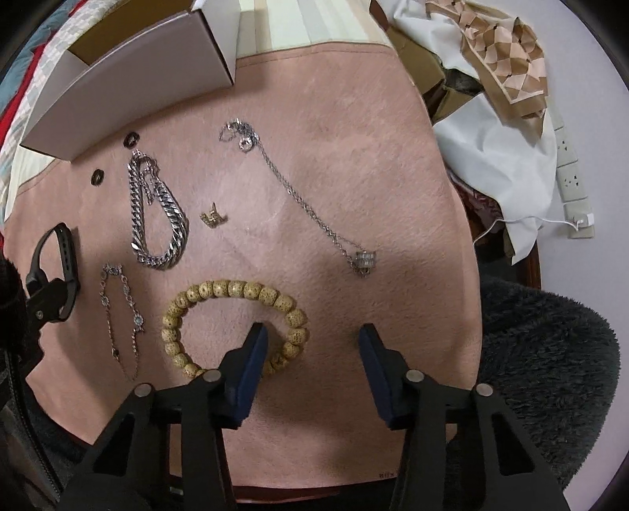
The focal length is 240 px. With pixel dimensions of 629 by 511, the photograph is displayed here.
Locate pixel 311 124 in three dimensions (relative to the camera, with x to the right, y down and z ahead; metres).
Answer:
(-0.001, -0.083, 0.124)

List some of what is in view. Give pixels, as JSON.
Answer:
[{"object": "tan wooden bead bracelet", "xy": [236, 291]}]

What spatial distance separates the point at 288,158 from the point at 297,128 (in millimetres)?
20

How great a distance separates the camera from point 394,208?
0.125m

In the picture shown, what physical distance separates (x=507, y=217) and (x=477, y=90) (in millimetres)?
312

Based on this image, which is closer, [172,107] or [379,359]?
[379,359]

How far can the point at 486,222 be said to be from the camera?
0.490 m

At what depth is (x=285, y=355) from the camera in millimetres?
125

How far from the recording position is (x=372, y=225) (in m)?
0.125

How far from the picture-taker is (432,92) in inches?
16.24

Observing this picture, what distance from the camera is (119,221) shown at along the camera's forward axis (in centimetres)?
12.5

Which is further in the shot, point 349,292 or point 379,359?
point 349,292

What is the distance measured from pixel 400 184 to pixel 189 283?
13.3 cm

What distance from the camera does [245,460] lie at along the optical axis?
0.130m

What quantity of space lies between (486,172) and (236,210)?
1.725 ft

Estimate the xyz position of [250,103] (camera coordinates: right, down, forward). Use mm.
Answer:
(-39, -102, 123)

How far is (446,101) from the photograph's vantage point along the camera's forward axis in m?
0.398
